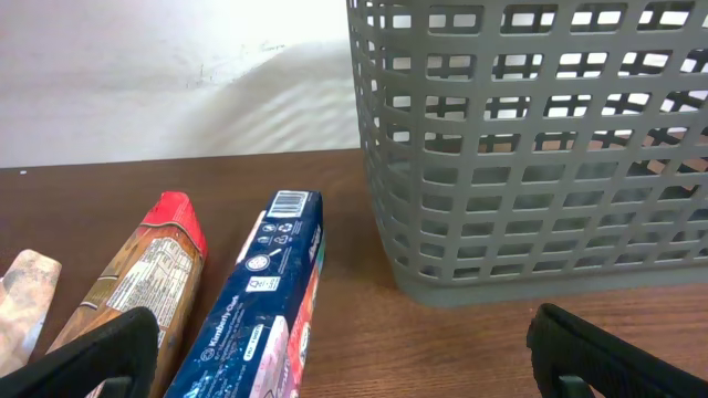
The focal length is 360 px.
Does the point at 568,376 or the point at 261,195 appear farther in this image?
the point at 261,195

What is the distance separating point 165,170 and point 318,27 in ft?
1.06

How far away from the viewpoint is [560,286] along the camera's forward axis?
0.33 m

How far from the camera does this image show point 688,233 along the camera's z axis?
0.30m

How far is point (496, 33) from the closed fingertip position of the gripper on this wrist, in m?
0.16

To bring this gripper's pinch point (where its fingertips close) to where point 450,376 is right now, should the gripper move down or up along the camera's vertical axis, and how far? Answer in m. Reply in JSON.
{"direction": "down", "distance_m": 0.098}

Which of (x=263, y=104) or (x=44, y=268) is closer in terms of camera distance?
(x=44, y=268)

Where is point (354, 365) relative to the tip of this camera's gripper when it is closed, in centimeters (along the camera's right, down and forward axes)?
(0.1, 9.4, 18.1)

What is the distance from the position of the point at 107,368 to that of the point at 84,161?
66.7 centimetres

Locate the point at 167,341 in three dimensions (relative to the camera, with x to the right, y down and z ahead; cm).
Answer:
(-4.7, 3.5, 9.0)

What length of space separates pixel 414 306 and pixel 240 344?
6.57 inches

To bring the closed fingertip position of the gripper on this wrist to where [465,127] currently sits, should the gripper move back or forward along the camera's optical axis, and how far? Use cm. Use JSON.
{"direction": "forward", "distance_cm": 11.0}

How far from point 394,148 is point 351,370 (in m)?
0.17

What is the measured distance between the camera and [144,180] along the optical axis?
54.0cm

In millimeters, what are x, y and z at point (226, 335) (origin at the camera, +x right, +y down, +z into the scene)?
(-78, 82, 218)

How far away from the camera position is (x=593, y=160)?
22.4 cm

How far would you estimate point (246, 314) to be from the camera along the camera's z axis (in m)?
0.23

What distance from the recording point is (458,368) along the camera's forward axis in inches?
10.72

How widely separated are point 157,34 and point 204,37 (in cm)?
6.3

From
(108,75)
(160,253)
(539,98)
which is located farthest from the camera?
(108,75)

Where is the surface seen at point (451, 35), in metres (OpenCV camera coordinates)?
(0.048, -0.081, 0.176)

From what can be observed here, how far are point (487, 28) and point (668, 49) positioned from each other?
0.10 meters

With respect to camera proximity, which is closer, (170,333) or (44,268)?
(170,333)

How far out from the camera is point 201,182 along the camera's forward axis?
20.85 inches

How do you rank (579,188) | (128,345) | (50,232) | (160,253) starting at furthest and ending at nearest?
(50,232) → (160,253) → (579,188) → (128,345)

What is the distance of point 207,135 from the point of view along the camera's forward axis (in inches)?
23.17

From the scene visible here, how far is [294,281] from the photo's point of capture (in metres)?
0.26
